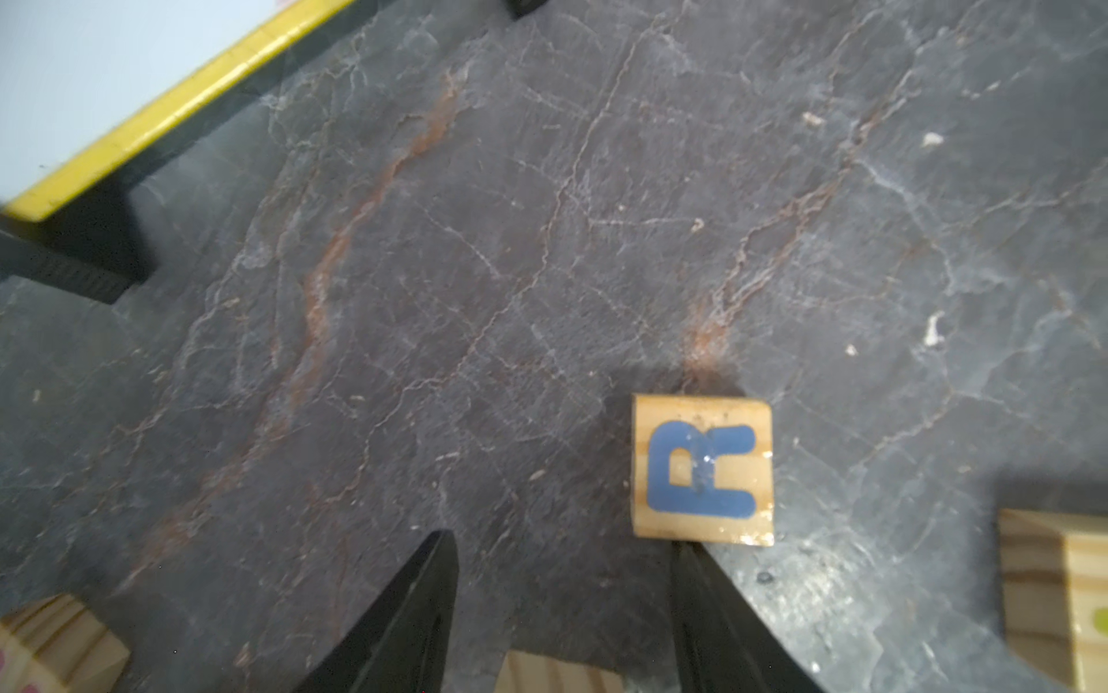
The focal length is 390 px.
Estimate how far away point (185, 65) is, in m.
0.094
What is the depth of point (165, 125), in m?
0.101
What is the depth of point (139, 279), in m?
0.122
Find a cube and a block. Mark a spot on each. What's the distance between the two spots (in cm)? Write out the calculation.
Cube: pixel (528, 672), depth ≈ 9.3 cm
Block: pixel (702, 468), depth ≈ 8.3 cm
Difference across the image ≈ 6.2 cm
Depth difference = 9.3 − 8.3 = 1.0 cm
Straight-line distance = √(difference across the image² + depth difference²) = √(6.2² + 1.0²) = 6.3 cm
